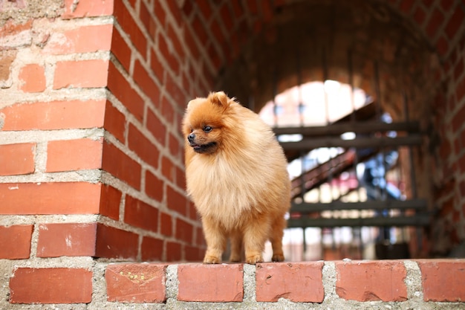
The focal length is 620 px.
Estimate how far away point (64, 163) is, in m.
1.05
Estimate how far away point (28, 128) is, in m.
1.07
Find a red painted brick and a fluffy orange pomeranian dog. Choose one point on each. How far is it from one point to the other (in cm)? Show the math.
Red painted brick: pixel (50, 285), depth: about 101.2 cm
Fluffy orange pomeranian dog: pixel (235, 179), depth: about 103.4 cm
Gap in the image plane: about 34.7 cm
Depth gap = 103.4 - 101.2 = 2.2 cm
Distance = sqrt(gap in the image plane^2 + depth gap^2) = sqrt(34.7^2 + 2.2^2) = 34.8 cm
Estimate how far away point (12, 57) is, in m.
1.10
